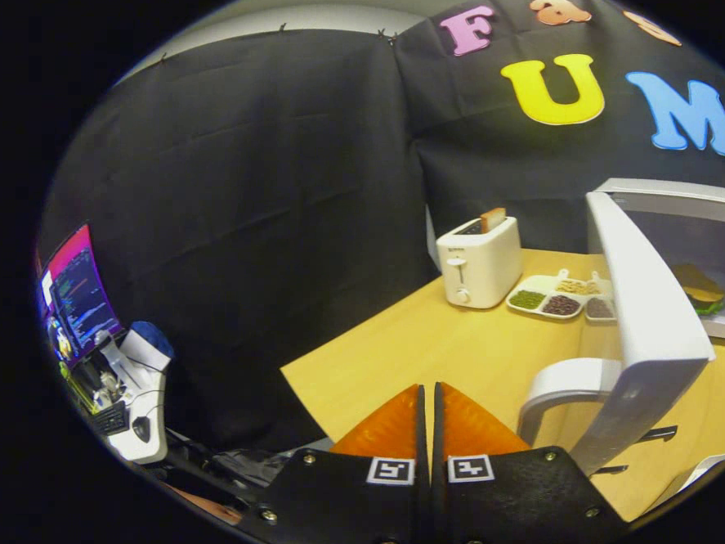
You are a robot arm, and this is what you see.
Work out how far the toaster seen at (x=478, y=262) is from the camera's viewpoint. I'd say 17 inches.
which is deeper pixel (x=251, y=375) or pixel (x=364, y=441) I think pixel (x=251, y=375).
How far is pixel (x=399, y=446) from where the picture was taken? 3 inches or so.
Find the real distance, not the image one, between pixel (x=266, y=307) and the toaster seen at (x=478, y=262). Around 24 inches, point to point.
I want to know how far pixel (x=498, y=132) is from the camera. Looks like 25 inches.
